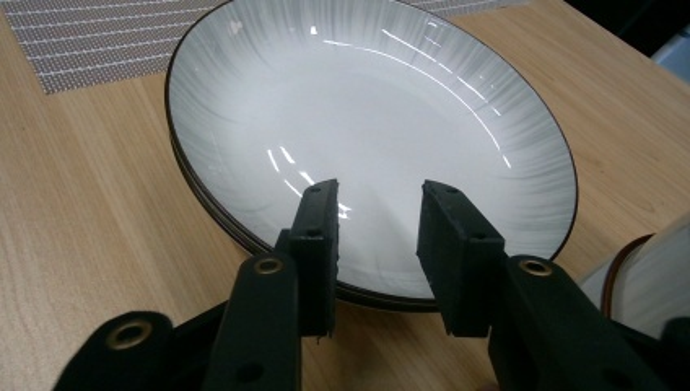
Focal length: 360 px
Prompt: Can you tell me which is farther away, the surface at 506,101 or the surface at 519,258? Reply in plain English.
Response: Out of the surface at 506,101 and the surface at 519,258, the one further from the camera is the surface at 506,101.

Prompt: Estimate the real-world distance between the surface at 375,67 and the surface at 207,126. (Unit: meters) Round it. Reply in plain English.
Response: The 3D distance between the surface at 375,67 and the surface at 207,126 comes to 0.11 m.

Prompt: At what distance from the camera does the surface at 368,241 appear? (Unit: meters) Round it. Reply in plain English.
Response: The photo places the surface at 368,241 at a depth of 0.15 m.

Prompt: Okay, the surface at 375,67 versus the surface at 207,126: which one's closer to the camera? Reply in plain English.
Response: The nearer to the camera, of the surface at 375,67 and the surface at 207,126, is the surface at 207,126.

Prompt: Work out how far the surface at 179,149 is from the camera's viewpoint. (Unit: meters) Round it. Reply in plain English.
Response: The camera is separated from the surface at 179,149 by 0.11 m.

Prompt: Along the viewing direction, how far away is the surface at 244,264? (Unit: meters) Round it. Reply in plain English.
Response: The range from the camera to the surface at 244,264 is 0.07 m.

